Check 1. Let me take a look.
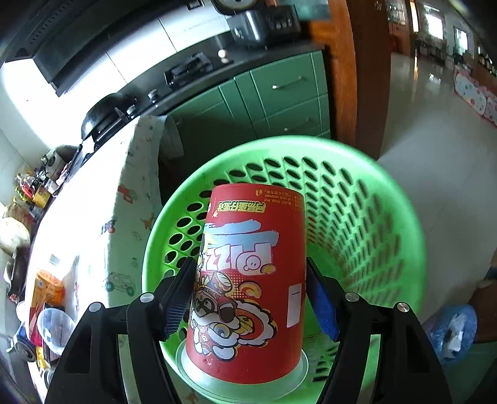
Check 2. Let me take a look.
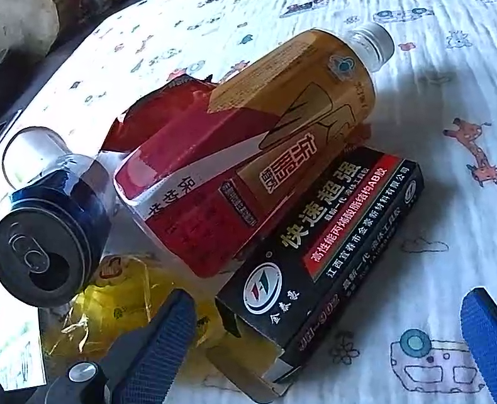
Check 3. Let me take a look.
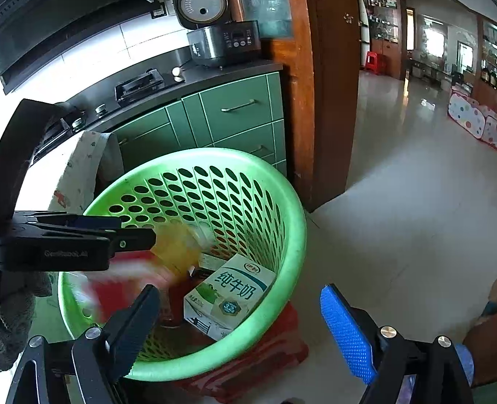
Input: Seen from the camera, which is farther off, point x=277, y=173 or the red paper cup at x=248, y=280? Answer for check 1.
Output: point x=277, y=173
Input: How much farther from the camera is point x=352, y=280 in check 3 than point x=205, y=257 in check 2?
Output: 27.6 inches
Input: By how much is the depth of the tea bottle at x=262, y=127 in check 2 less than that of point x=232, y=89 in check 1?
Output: 15.0 inches
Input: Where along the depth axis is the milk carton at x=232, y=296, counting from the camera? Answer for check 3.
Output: 9.0 inches
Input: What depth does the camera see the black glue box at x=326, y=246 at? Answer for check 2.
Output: 6.5 inches
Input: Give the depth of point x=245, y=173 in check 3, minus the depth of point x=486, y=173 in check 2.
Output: 3.8 inches
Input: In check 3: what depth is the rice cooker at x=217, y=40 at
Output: 26.9 inches
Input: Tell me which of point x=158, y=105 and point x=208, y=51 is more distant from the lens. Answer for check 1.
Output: point x=208, y=51
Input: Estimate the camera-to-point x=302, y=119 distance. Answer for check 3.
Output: 34.7 inches
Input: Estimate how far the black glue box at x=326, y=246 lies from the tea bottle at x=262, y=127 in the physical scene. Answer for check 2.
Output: 2.4 inches
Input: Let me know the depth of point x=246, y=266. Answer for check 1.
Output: 3.1 inches
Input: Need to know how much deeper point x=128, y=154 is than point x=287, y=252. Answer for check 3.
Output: 20.4 inches
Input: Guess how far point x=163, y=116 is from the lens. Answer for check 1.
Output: 19.8 inches
